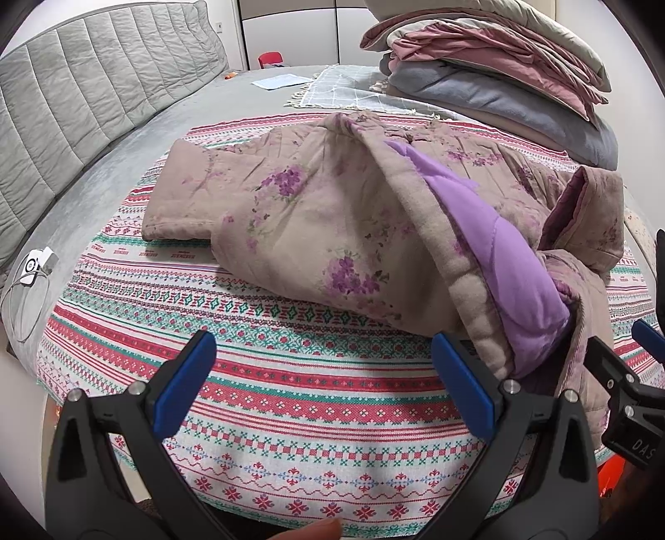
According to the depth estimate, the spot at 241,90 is 89 centimetres from the camera.
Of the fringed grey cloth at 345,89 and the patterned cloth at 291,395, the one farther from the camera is the fringed grey cloth.
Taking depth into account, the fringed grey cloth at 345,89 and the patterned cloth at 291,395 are 91 centimetres apart.
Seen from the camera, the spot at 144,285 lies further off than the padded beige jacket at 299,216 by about 4 centimetres.
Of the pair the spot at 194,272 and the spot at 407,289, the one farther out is the spot at 194,272.
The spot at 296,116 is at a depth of 57 centimetres.
